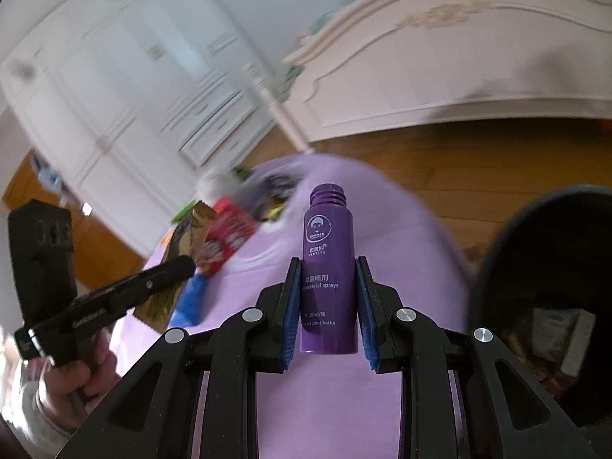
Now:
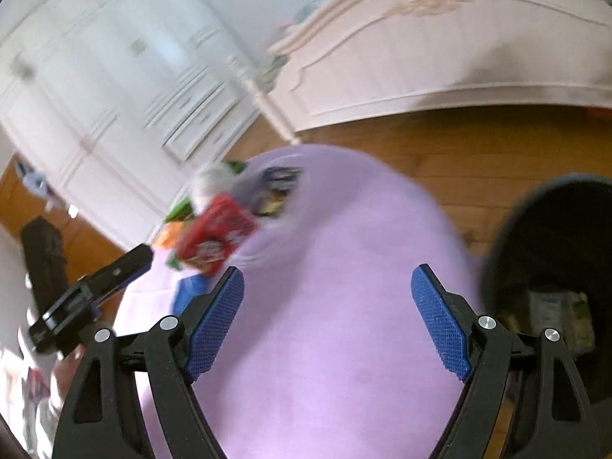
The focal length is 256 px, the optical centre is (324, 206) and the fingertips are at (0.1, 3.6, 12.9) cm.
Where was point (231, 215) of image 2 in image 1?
[232, 219]
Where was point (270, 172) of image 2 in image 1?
[272, 180]
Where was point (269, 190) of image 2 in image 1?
[270, 197]
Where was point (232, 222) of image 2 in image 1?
[232, 225]
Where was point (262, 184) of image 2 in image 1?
[264, 190]
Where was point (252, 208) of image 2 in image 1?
[255, 213]
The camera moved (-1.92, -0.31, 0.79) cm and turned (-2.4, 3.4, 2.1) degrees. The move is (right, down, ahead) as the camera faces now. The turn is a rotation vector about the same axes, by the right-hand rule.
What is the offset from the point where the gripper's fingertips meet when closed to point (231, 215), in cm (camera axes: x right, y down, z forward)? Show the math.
In image 1: (232, 219)
Lens distortion: small
Without the rotation = (232, 219) rotated by (2.4, -3.4, -2.1) degrees = (215, 212)
Shift in x = 215 - 231 = -16 px
Pixels from centre = 215 - 324 = -109 px
Depth = (focal length * move right - pixels from centre * move ahead) / shift = (256 * (-1.92) - (-109) * 0.79) / (-16) = (-491.52 - (-86.11)) / (-16) = -405.41 / (-16) = 25.3 cm
Right of the camera ~ -9.7 cm
Down from the camera ~ 0.9 cm
From the fingertips = (right, down, depth) - fingertips = (-9.7, 0.9, 25.3) - (0.1, 3.6, 12.9) = (-9.8, -2.7, 12.4) cm
Would the fingertips close on that exact spot? no
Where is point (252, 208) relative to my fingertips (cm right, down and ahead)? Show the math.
In image 1: (255, 213)
Lens distortion: too large to triangulate
Depth by eye ~ 29.8 cm
Right of the camera ~ -8.6 cm
Down from the camera ~ 0.2 cm
From the fingertips = (right, down, depth) - fingertips = (-8.6, 0.2, 29.8) - (0.1, 3.6, 12.9) = (-8.7, -3.4, 16.9) cm
Would the fingertips close on that exact spot? no
